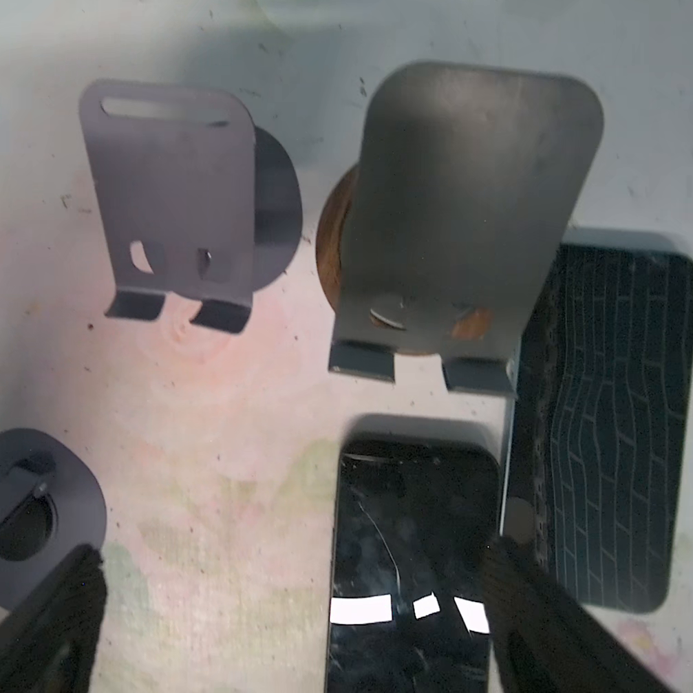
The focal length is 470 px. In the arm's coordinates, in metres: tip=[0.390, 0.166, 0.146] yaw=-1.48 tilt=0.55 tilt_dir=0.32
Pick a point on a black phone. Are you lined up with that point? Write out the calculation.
Black phone: pixel (419, 491)
Going straight down, the gripper lands at: (319, 429)
Error right in the picture: about 0.046 m
Error up in the picture: about -0.023 m
Picture right, in the arm's axes = (cos(yaw), sin(yaw)) = (cos(-1.48), sin(-1.48)) = (0.091, -0.996)
Picture up, in the arm's axes = (-sin(yaw), cos(yaw)) = (0.996, 0.091)
Move = error right * picture right + error up * picture up = 0.046 * (0.091, -0.996) + (-0.023) * (0.996, 0.091) = (-0.019, -0.048) m
Target = tip + move = (0.390, 0.166) + (-0.019, -0.048) = (0.371, 0.118) m
Length of the move = sqrt((-0.019)^2 + (-0.048)^2) = 0.052 m
Lined up (within 0.02 m)? 0.052 >= 0.02, so no
